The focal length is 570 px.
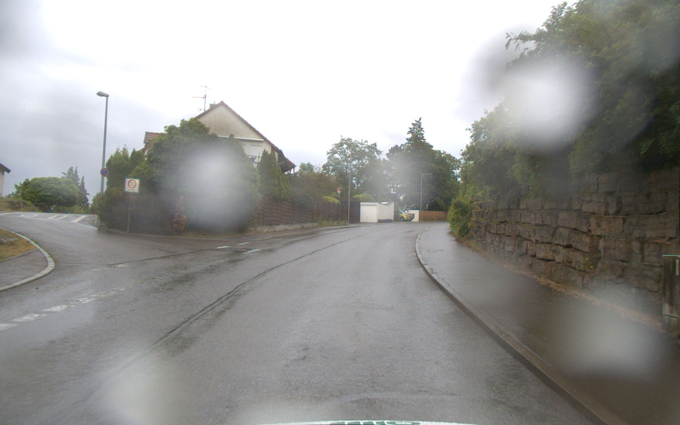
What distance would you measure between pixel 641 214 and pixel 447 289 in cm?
380

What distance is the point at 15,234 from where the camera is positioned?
1907cm

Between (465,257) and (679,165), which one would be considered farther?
(465,257)

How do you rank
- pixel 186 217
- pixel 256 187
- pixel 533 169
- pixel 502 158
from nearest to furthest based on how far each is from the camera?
pixel 533 169
pixel 502 158
pixel 186 217
pixel 256 187

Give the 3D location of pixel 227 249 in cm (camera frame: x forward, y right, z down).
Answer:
(2152, -444, 145)

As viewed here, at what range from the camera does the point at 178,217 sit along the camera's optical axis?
26.3 m

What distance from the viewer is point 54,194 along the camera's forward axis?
55.1 m

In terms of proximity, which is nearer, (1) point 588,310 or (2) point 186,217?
(1) point 588,310

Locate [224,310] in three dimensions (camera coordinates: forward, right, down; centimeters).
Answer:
(886, -188, 150)

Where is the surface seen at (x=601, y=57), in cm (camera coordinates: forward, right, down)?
(717, 321, -181)

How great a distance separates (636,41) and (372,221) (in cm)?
6960

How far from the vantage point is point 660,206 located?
861cm

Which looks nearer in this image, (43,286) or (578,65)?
(578,65)

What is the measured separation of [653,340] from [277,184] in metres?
30.8

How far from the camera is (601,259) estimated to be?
10.2 metres

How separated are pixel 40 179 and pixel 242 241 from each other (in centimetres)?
3811

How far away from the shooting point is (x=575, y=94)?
8.69 meters

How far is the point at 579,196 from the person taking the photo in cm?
1164

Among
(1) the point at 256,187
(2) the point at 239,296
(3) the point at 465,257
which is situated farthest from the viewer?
(1) the point at 256,187

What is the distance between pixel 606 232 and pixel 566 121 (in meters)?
2.35

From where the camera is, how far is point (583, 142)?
9.60 meters

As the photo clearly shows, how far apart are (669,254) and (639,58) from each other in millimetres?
2419

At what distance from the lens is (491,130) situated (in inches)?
682
